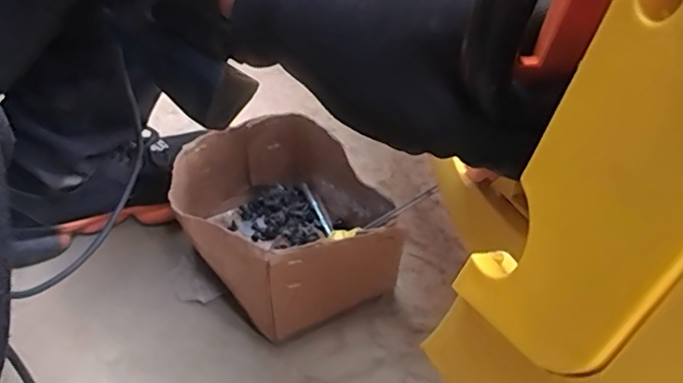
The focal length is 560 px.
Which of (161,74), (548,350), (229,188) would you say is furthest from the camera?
(229,188)

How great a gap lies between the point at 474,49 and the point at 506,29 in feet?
0.04

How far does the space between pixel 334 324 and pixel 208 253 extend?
0.13 metres

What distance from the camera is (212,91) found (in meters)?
0.25

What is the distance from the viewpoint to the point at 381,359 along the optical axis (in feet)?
1.55

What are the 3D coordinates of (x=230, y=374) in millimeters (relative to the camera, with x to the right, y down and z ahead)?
(-91, 150, 458)

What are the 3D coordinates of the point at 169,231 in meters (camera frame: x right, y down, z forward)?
(-0.181, 0.042, 0.587)

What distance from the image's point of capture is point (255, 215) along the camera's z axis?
0.60 meters

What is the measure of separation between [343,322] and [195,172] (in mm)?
208

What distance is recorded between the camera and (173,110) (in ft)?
2.55

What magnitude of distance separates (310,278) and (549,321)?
1.151 feet

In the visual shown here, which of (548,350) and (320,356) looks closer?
(548,350)

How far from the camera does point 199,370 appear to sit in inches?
18.22

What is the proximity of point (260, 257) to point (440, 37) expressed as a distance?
0.27 meters

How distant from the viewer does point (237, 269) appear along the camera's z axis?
0.45 m

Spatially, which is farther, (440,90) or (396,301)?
(396,301)

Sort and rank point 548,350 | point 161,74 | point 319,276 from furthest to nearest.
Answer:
point 319,276
point 161,74
point 548,350

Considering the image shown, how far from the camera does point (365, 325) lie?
1.632ft

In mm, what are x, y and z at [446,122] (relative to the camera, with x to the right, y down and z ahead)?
(40, -26, 212)

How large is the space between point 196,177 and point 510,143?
0.40 metres

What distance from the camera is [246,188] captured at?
23.89 inches

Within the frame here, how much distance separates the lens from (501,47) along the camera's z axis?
18.5cm

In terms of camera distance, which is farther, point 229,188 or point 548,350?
point 229,188
